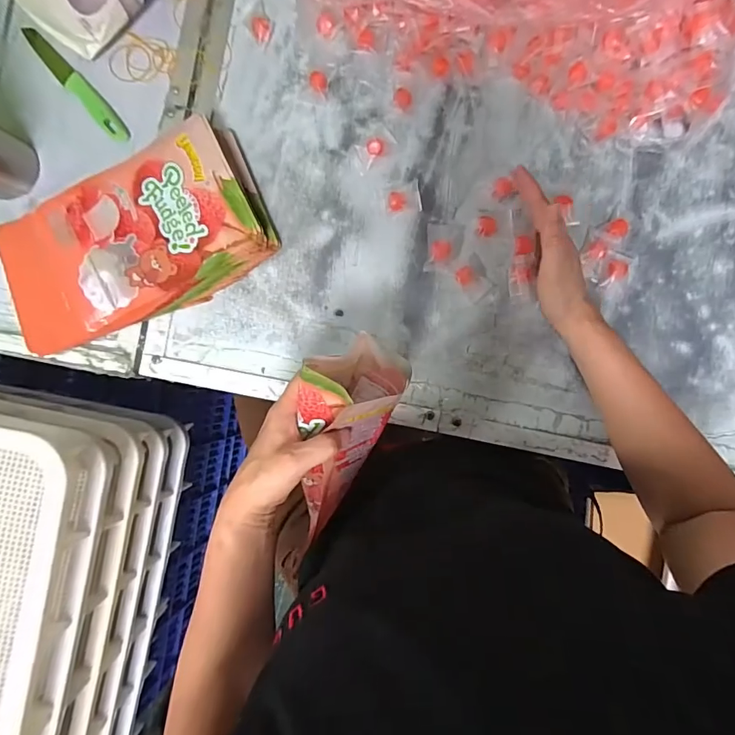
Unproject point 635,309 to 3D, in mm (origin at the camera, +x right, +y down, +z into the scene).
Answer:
(308, -66, 474)

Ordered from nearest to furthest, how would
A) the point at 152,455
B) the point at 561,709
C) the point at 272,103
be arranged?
the point at 561,709 < the point at 272,103 < the point at 152,455

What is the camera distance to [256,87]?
0.545 meters

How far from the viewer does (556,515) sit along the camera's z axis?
45.5cm

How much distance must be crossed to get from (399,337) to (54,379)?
0.571 meters

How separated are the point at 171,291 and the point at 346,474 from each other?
29.0cm

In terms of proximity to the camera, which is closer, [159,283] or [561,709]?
[561,709]

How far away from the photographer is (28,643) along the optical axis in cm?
48.8

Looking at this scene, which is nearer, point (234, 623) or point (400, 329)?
point (234, 623)

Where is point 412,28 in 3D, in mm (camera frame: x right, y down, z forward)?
(53, -380, 490)

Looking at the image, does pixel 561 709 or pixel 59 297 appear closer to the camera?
pixel 561 709

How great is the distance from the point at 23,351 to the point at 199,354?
8.10 inches

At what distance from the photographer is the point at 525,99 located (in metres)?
0.498

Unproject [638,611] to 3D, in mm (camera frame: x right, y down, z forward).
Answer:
(248, 221, 379)

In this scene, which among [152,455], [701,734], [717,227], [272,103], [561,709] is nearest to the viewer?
[701,734]

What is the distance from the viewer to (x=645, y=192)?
0.473 m

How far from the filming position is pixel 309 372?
375 millimetres

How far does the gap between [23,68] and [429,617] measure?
0.787 metres

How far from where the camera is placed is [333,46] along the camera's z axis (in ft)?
1.751

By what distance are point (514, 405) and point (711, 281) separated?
10.35 inches

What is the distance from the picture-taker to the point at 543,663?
1.361 feet

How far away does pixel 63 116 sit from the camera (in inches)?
22.47

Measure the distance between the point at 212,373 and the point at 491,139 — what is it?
16.82 inches
